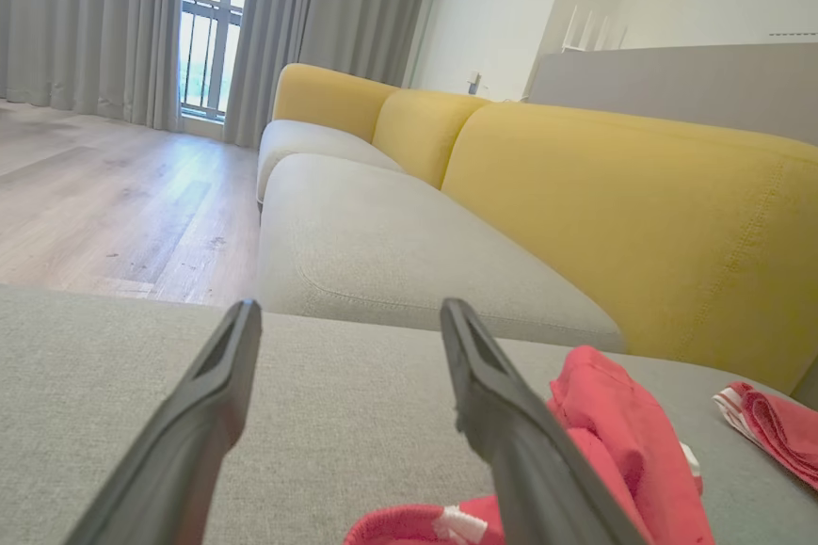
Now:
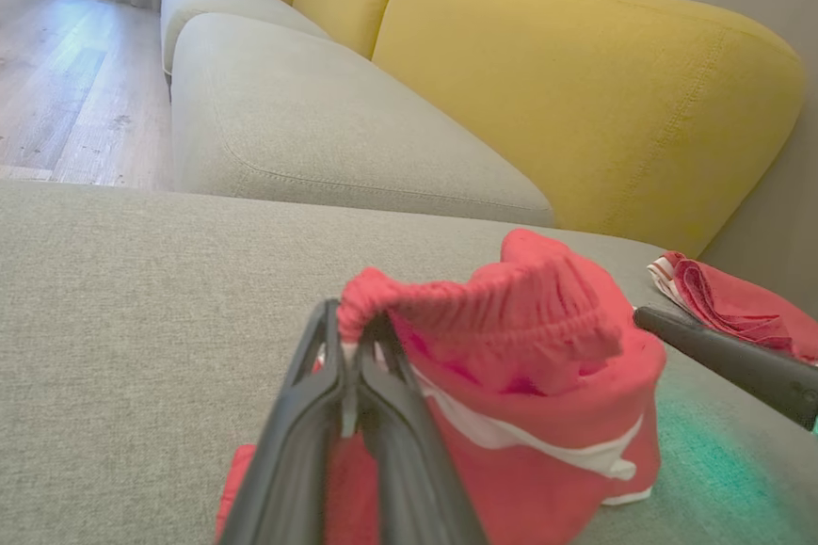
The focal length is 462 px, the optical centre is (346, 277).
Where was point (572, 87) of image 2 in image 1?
[633, 213]
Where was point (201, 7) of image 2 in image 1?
[292, 148]
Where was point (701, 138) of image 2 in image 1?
[775, 263]
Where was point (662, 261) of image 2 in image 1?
[728, 391]
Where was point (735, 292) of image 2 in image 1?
[812, 427]
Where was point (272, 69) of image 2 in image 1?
[346, 201]
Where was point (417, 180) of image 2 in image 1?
[475, 302]
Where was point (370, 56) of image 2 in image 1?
[440, 186]
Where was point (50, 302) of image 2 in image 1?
[136, 402]
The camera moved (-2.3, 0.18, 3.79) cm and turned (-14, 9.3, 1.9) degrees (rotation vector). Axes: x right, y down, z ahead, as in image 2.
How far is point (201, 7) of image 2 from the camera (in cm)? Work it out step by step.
Match in image 1: (292, 148)
Lens distortion: small
With the camera's turn undone = (292, 148) rotated by (14, -9.3, -1.9) degrees = (196, 10)
Shift in x = 196 - 201 = -5 px, too small to triangulate
Estimated depth ≈ 149.4 cm
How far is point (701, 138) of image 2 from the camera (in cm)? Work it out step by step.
Match in image 1: (775, 263)
Lens distortion: too large to triangulate
Estimated depth ≈ 66.9 cm
